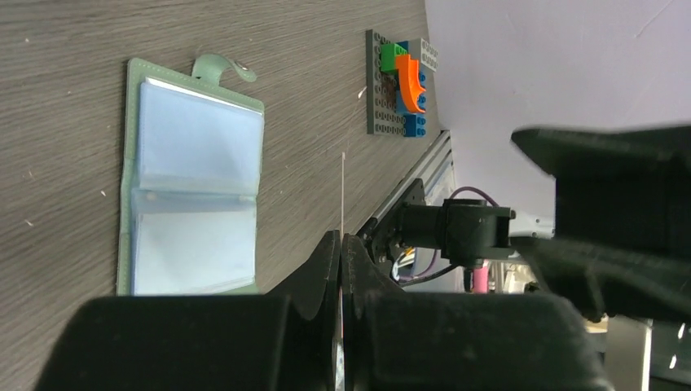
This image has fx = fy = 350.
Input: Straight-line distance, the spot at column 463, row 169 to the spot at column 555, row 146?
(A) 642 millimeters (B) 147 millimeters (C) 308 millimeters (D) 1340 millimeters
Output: (A)
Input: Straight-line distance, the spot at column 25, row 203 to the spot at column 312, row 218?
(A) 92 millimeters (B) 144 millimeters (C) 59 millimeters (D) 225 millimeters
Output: (D)
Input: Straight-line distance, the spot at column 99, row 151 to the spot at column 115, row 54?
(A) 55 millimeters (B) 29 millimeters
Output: (A)
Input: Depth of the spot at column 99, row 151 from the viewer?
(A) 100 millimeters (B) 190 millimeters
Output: (B)
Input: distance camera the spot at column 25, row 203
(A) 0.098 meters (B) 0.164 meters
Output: (B)
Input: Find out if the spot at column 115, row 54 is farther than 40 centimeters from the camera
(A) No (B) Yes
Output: (A)
